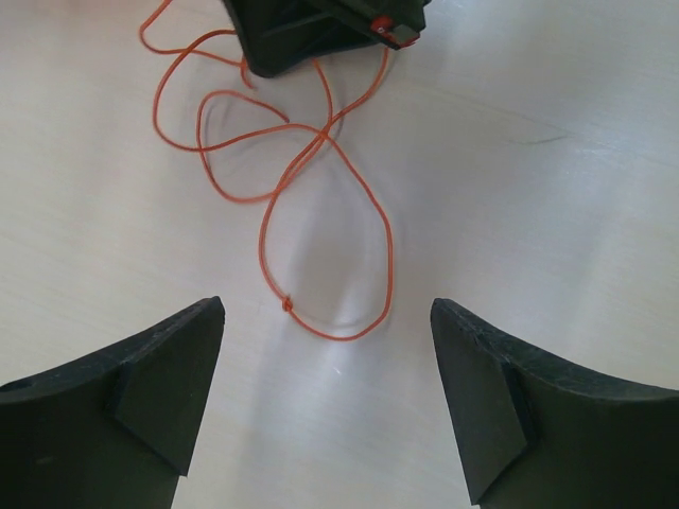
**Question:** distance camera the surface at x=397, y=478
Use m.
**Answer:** approximately 0.216 m

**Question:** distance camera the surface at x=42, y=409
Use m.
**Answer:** approximately 0.062 m

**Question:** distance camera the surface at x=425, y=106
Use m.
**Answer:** approximately 0.200 m

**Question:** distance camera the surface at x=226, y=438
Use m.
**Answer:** approximately 0.232 m

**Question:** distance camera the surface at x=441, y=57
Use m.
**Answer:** approximately 0.197 m

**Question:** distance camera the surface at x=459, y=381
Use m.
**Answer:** approximately 0.119 m

